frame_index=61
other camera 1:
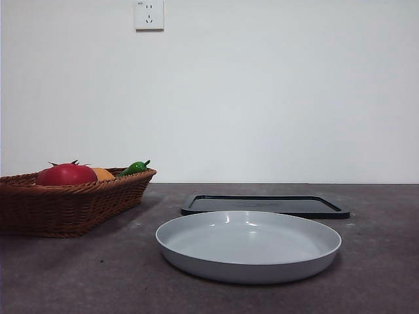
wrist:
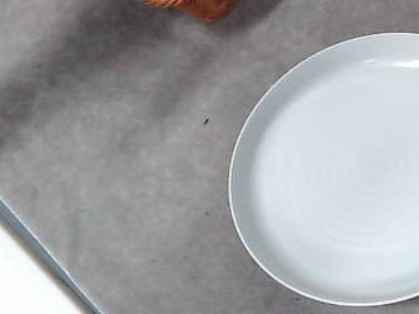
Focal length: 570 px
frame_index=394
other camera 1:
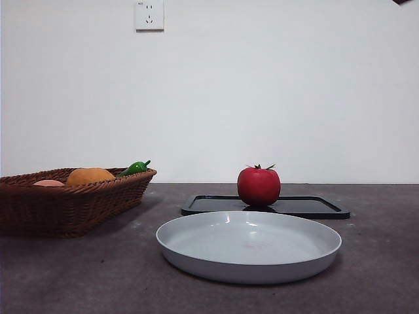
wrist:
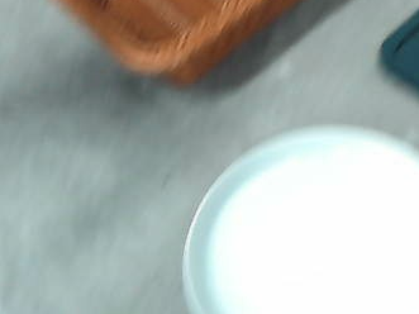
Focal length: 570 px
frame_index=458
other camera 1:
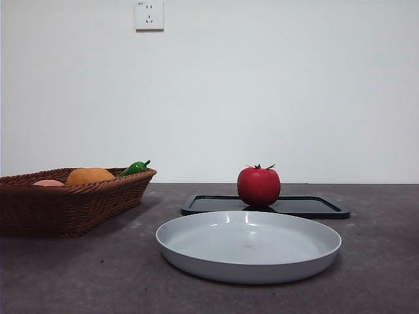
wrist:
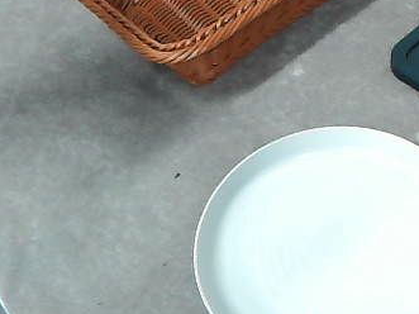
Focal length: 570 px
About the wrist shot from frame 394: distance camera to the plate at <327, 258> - 37.4 cm
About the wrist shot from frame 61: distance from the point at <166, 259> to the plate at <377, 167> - 15.9 cm
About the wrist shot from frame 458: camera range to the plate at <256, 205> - 41.1 cm
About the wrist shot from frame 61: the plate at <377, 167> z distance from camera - 35.2 cm
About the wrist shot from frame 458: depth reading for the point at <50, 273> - 42.8 cm
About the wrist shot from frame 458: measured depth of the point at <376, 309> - 34.1 cm
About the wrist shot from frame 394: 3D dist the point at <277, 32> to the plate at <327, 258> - 22.1 cm
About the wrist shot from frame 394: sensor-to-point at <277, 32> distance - 50.4 cm
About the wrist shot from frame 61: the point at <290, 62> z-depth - 43.0 cm
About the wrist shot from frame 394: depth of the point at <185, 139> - 46.7 cm
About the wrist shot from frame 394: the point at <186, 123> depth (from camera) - 47.6 cm
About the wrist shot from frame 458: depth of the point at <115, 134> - 49.7 cm
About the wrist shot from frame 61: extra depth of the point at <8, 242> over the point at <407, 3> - 7.8 cm
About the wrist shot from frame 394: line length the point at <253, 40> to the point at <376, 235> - 21.8 cm
